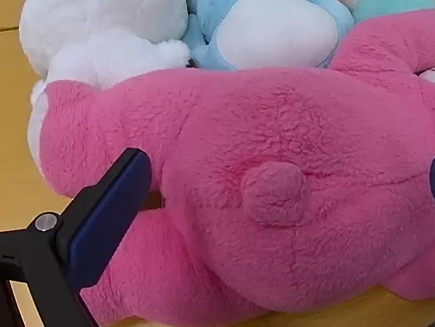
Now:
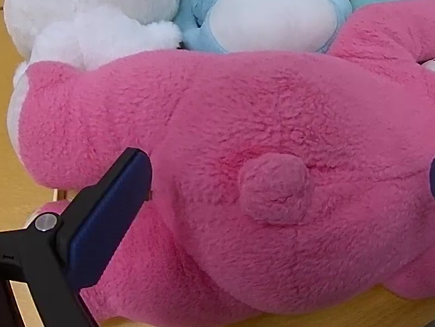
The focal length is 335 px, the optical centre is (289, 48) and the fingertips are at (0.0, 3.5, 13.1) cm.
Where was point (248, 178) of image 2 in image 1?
[250, 184]
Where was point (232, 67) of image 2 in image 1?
[236, 85]
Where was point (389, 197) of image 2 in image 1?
[383, 200]
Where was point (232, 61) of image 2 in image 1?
[236, 78]
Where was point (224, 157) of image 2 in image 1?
[229, 166]
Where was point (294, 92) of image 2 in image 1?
[291, 106]
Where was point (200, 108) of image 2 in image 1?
[207, 123]
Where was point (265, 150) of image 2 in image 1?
[266, 159]
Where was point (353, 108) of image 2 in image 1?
[349, 119]
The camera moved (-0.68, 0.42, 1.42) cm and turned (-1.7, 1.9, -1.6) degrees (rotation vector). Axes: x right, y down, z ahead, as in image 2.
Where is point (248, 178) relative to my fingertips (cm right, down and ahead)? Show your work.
In image 1: (250, 184)
Lens distortion: too large to triangulate
Depth by eye ≈ 11.5 cm
Right of the camera ≈ -1.5 cm
Down from the camera ≈ 4.7 cm
Offset = (right, down, depth) - fingertips = (-1.5, 4.7, 11.5) - (0.0, 3.5, 13.1) = (-1.5, 1.2, -1.6) cm
Is that point where the fingertips would close? yes
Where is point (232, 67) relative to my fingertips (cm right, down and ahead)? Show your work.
In image 1: (236, 85)
Lens distortion: small
Corrected for the turn = (236, 85) rotated by (1.7, -1.9, 1.6) degrees = (224, 74)
Parallax in x = 224 - 232 = -8 px, too small to triangulate
Depth by eye ≈ 14.7 cm
Right of the camera = (x - centre x) × depth / focal length = (232 - 289) × 14.7 / 335 = -2.5 cm
Down from the camera = (y - centre y) × depth / focal length = (67 - 48) × 14.7 / 335 = 0.8 cm
Offset = (right, down, depth) - fingertips = (-2.5, 0.8, 14.7) - (0.0, 3.5, 13.1) = (-2.5, -2.7, 1.6) cm
Is that point where the fingertips would close? no
